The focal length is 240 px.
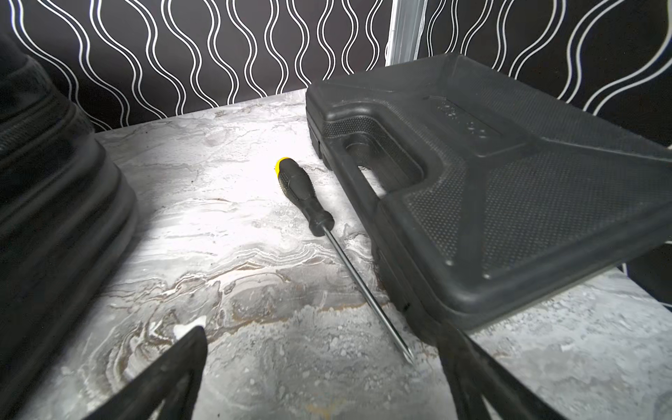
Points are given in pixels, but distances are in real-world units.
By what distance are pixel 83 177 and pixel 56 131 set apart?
0.03 meters

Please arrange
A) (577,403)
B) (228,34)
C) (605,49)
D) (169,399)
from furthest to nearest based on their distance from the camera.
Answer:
1. (228,34)
2. (605,49)
3. (577,403)
4. (169,399)

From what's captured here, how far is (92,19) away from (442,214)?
17.96 inches

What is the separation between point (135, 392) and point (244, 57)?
1.354ft

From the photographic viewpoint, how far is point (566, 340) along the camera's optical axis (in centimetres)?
13.7

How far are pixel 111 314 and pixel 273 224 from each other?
0.12 meters

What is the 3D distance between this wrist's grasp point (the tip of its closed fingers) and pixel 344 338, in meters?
0.06

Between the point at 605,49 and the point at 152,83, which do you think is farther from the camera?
the point at 152,83

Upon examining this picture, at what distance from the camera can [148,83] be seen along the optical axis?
1.141 feet

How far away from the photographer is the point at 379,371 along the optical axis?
0.437ft

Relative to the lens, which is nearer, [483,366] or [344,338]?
[483,366]

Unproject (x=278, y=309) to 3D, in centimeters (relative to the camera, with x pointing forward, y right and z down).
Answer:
(15.9, -3.4, 6.4)

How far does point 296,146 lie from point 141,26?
26.4cm

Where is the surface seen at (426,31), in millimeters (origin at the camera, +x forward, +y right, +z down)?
(376, 157, -263)

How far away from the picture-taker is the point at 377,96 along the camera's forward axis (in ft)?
0.72

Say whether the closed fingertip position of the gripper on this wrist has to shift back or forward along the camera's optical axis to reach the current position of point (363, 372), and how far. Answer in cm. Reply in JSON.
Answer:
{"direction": "forward", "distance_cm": 3.8}

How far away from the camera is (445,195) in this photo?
135 millimetres

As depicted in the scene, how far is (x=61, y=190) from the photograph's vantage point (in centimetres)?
15.1

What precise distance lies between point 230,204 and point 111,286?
0.337 ft

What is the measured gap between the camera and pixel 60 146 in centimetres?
15.3

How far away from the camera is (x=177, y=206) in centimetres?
22.8

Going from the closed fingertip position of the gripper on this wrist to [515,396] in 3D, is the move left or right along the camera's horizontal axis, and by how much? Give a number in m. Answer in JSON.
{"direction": "right", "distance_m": 0.051}

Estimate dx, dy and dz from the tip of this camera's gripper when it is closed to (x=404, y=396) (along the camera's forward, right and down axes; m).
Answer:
(0.030, 0.040, 0.043)

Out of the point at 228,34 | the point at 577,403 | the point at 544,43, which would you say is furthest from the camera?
the point at 228,34

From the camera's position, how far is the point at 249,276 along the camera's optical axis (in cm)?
17.6

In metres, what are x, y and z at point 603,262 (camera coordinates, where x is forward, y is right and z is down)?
(0.118, 0.138, 0.026)

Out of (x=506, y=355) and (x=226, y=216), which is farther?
(x=226, y=216)
